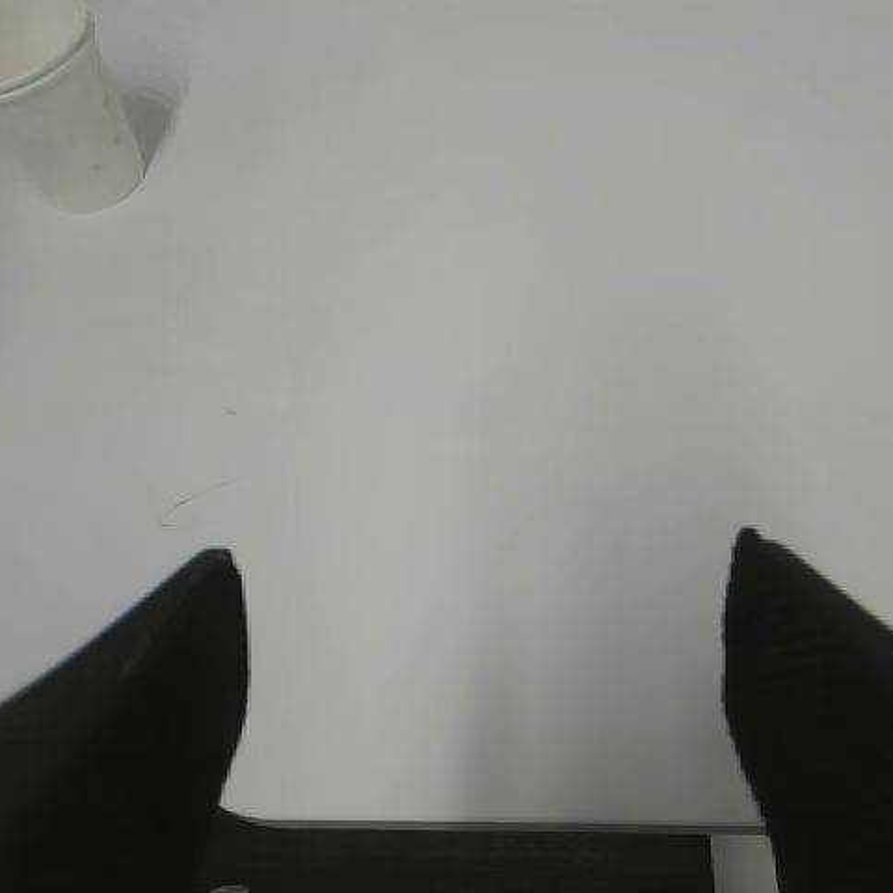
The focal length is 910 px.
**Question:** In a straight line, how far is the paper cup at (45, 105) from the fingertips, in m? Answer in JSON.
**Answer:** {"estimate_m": 0.396}

